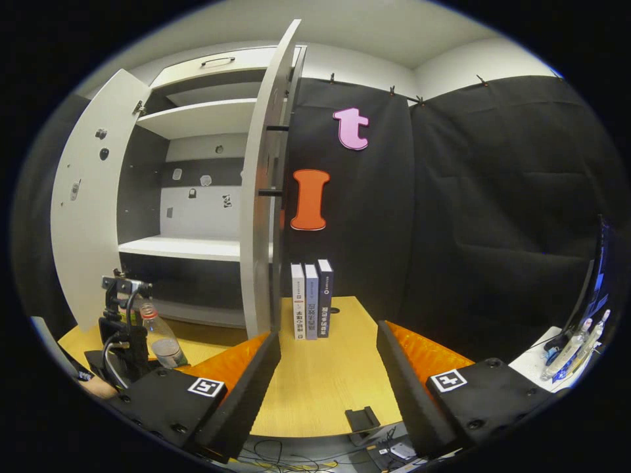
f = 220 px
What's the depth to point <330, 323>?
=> Approximately 29.5 inches.
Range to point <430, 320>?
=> Roughly 34.0 inches from the viewpoint.
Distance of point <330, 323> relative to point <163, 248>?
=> Roughly 25.9 inches in a straight line.
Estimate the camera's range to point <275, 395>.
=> It's about 13.6 inches away.
